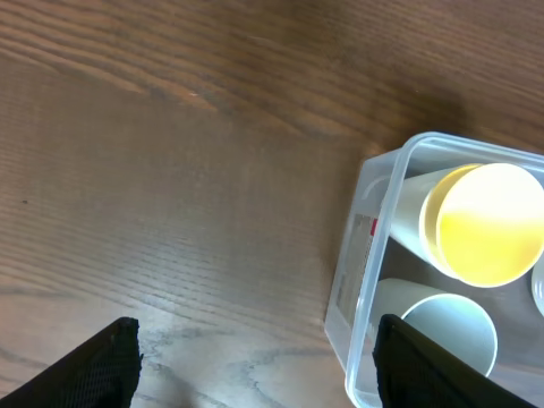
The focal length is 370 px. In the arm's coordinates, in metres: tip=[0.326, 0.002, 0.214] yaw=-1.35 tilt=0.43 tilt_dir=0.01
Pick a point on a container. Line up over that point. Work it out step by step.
Container: at (543, 372)
Where the gripper would land: (223, 233)
Error right in the image ~ 0.309 m
Error up in the image ~ -0.135 m
Image right, in the arm's axes = (cos(yaw), sin(yaw)) = (cos(-1.35), sin(-1.35)) = (0.219, -0.976)
Image up, in the arm's axes = (-sin(yaw), cos(yaw)) = (0.976, 0.219)
Move = error right * image right + error up * image up = 0.309 * (0.219, -0.976) + (-0.135) * (0.976, 0.219) = (-0.064, -0.331) m
Goal = tip + move = (0.326, 0.002) + (-0.064, -0.331) = (0.262, -0.329) m
Length of the move = sqrt((-0.064)**2 + (-0.331)**2) = 0.337 m
Lined up to begin with (within 0.02 m)? 0.337 >= 0.02, so no
